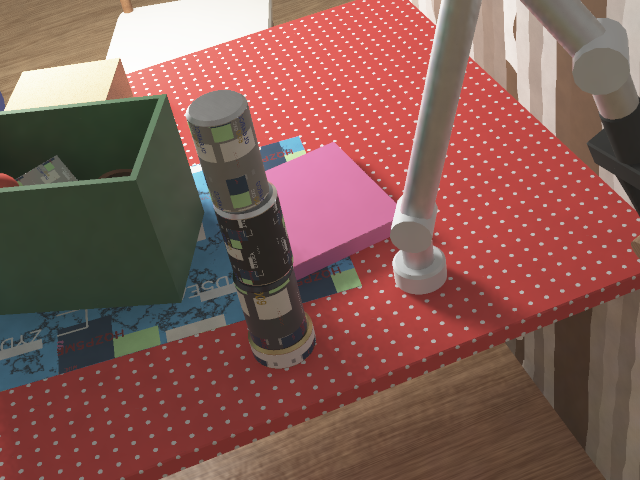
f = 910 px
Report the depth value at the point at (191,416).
approximately 112.9 centimeters

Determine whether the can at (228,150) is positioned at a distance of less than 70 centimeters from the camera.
no

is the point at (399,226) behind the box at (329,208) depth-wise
no

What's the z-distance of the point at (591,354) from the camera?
approximately 159.9 centimeters

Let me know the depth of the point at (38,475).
approximately 109.8 centimeters

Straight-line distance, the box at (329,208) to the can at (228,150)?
approximately 42.0 centimeters

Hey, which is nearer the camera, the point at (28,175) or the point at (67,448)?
the point at (67,448)

